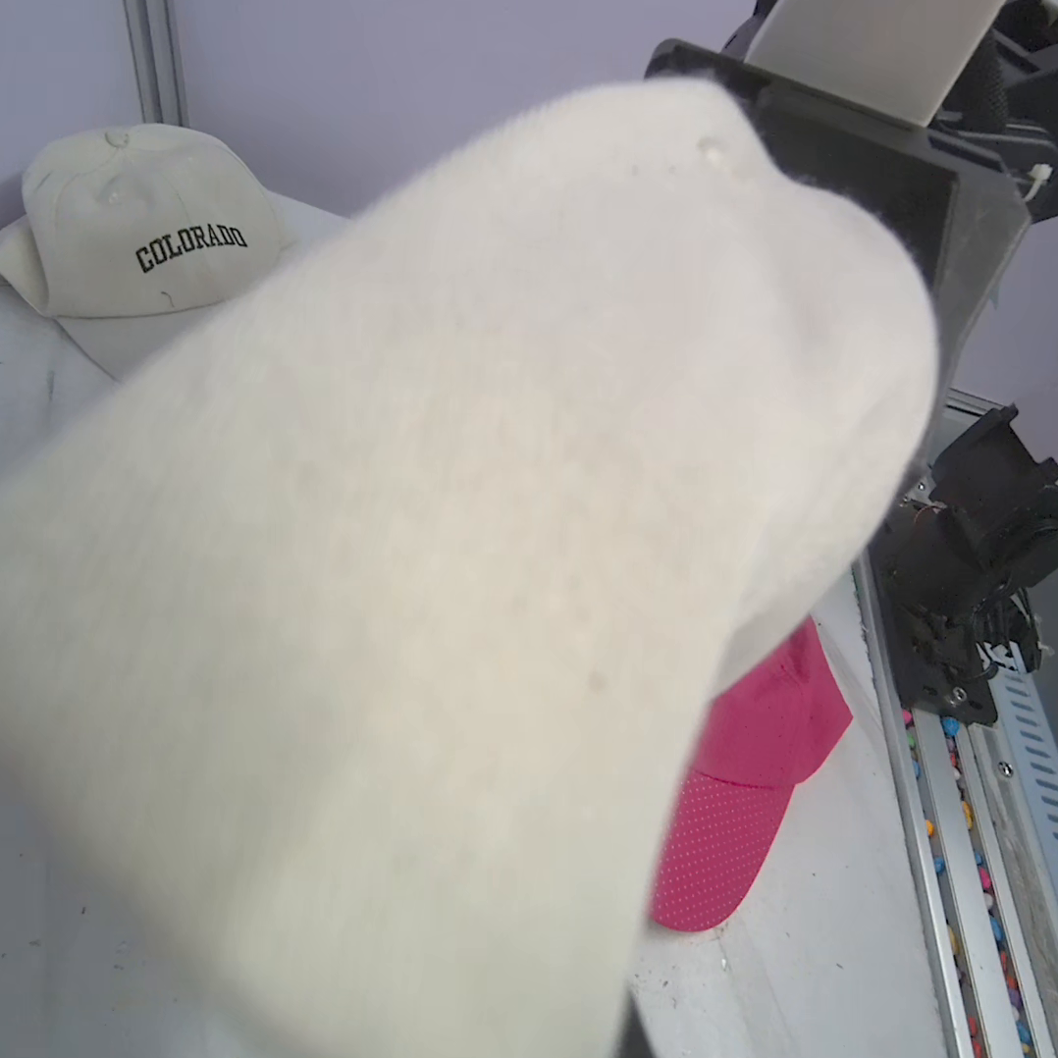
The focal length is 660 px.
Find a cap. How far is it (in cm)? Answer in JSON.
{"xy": [147, 235], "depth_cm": 46.4}
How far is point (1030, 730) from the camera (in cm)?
47.8
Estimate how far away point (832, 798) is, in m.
0.40
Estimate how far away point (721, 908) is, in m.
0.34
